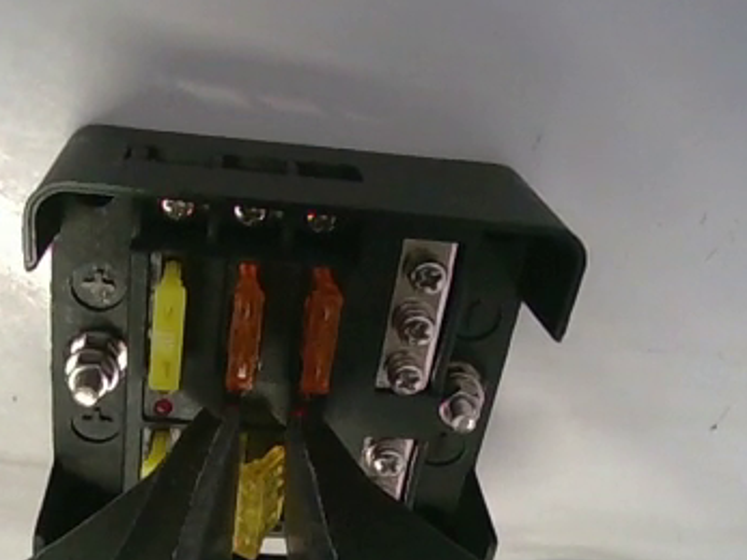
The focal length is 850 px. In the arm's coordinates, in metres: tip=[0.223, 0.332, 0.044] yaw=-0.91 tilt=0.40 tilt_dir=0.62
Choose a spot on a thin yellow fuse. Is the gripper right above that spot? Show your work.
Thin yellow fuse: pixel (171, 294)
Going straight down, the gripper lands at: (243, 429)
Offset right in the image ≈ -0.011 m
Offset up in the image ≈ 0.028 m
Image right, in the arm's axes = (cos(yaw), sin(yaw)) = (cos(-0.91), sin(-0.91)) = (0.614, -0.790)
Image up, in the arm's axes = (-sin(yaw), cos(yaw)) = (0.790, 0.614)
Move = offset right · image right + offset up · image up = -0.011 · (0.614, -0.790) + 0.028 · (0.790, 0.614) = (0.015, 0.026) m
Target = tip + move = (0.223, 0.332) + (0.015, 0.026) = (0.238, 0.358) m
Length of the move = √(0.015² + 0.026²) = 0.030 m
Lined up (within 0.02 m)? 0.030 ≥ 0.02, so no
